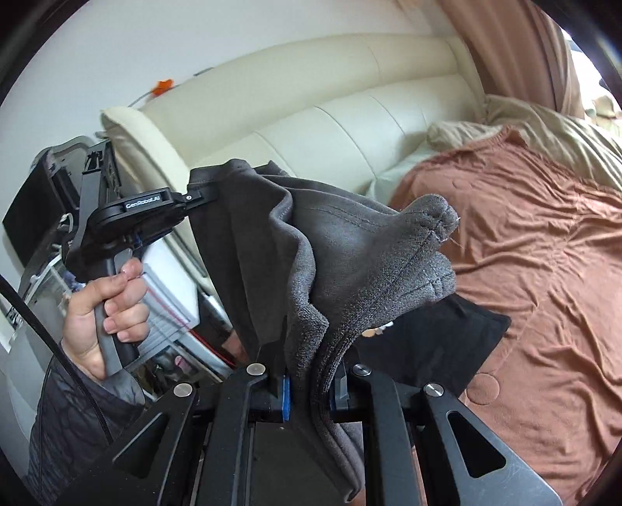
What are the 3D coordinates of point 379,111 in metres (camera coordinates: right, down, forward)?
(0.262, -0.564, 0.764)

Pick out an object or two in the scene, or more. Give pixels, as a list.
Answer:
- dark grey fleece garment (331, 249)
- bedside cabinet (170, 295)
- rust-brown blanket (544, 253)
- black garment (435, 338)

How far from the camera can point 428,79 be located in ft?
2.740

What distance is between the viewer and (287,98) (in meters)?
0.645

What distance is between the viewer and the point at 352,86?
2.341 ft

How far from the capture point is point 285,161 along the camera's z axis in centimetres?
66.7

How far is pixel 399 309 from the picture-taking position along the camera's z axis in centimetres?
9.3

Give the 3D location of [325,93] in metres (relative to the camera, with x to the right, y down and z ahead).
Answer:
(0.056, -0.573, 0.688)

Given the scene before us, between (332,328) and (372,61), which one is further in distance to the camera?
(372,61)

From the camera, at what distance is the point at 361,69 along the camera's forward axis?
0.708m

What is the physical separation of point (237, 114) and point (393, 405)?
764mm

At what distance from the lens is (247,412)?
2.42 inches

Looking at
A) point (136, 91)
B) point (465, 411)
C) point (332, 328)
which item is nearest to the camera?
point (465, 411)

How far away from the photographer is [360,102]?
736 millimetres

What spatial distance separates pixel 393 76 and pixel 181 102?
0.831m

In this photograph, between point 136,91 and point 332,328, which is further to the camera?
point 136,91

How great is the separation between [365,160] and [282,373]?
2.631ft

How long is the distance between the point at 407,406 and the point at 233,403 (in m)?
0.056
